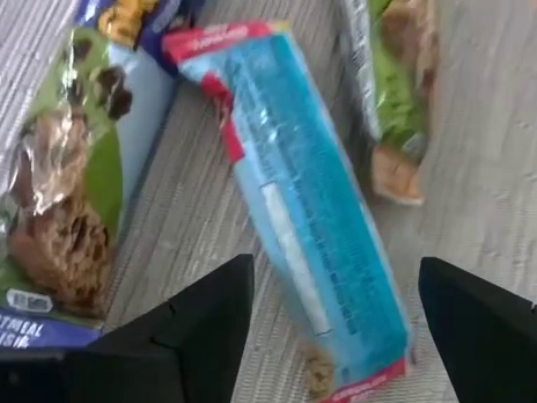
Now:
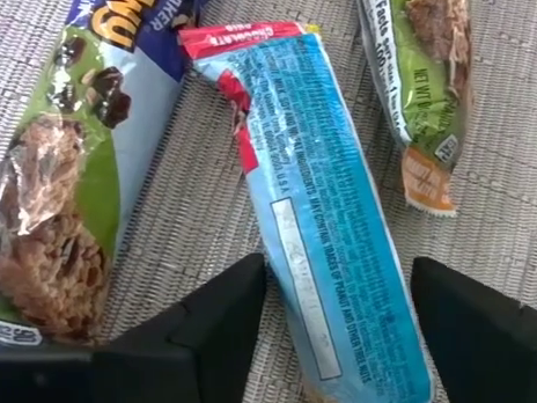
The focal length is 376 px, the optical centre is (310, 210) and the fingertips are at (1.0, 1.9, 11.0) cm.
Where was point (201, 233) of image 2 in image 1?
[194, 217]
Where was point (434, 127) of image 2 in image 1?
[401, 127]
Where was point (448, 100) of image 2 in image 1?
[414, 103]
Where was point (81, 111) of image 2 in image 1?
[88, 105]
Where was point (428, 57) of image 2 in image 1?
[399, 63]
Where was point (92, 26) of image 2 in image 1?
[98, 28]
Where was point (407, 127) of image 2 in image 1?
[378, 126]
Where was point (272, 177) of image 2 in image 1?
[258, 165]
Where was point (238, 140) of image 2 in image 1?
[225, 133]
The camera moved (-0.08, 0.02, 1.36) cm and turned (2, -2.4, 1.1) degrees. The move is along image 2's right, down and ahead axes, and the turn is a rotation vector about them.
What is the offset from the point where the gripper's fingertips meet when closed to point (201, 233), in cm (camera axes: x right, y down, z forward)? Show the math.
In image 1: (194, 217)
Lens distortion: small
Without the rotation = (194, 217) rotated by (-2, 2.4, -1.1) degrees = (211, 232)
Shift in x = 211 − 201 = 10 px
Pixels from centre = 211 − 310 = -99 px
Depth = (focal length × move right − pixels from centre × move ahead) / shift = (376 × (-0.08) − (-99) × 1.36) / 10 = (-30.08 − (-134.64)) / 10 = 104.56 / 10 = 10.5 cm
Right of the camera = (x − centre x) × depth / focal length = (201 − 310) × 10.5 / 376 = -3.0 cm
Down from the camera = (y − centre y) × depth / focal length = (233 − 210) × 10.5 / 376 = 0.6 cm
Offset = (right, down, depth) − fingertips = (-3.0, 0.6, 10.5) − (1.0, 1.9, 11.0) = (-4.0, -1.3, -0.5) cm
Between the fingers? maybe
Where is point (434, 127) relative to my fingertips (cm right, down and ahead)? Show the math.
In image 1: (401, 127)
Lens distortion: small
Without the rotation = (401, 127) rotated by (-2, 2.4, -1.1) degrees = (416, 138)
Shift in x = 416 − 434 = -18 px
Pixels from centre = 416 − 310 = 106 px
Depth = (focal length × move right − pixels from centre × move ahead) / shift = (376 × (-0.08) − 106 × 1.36) / (-18) = (-30.08 − 144.16) / (-18) = -174.24 / (-18) = 9.7 cm
Right of the camera = (x − centre x) × depth / focal length = (434 − 310) × 9.7 / 376 = 3.2 cm
Down from the camera = (y − centre y) × depth / focal length = (127 − 210) × 9.7 / 376 = -2.1 cm
Offset = (right, down, depth) − fingertips = (3.2, -2.1, 9.7) − (1.0, 1.9, 11.0) = (2.2, -4.0, -1.3) cm
Between the fingers? no
